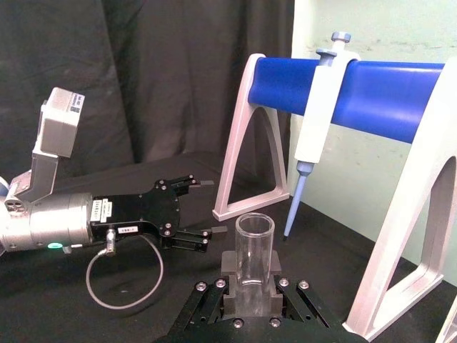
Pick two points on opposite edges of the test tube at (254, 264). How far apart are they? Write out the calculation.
Real size ≈ 1.7 cm
Opposite edges: (237, 264), (270, 264)
Size in pixels = 270 - 237 = 33 px
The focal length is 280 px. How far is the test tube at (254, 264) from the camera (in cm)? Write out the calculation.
Distance = focal length · real size / size in pixels = 280 · 1.7 / 33 = 14.4 cm
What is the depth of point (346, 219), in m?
0.839
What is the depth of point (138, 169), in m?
0.701
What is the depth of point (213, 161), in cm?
74.8
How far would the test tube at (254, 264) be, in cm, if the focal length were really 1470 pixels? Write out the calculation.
Distance = focal length · real size / size in pixels = 1470 · 1.7 / 33 = 75.7 cm
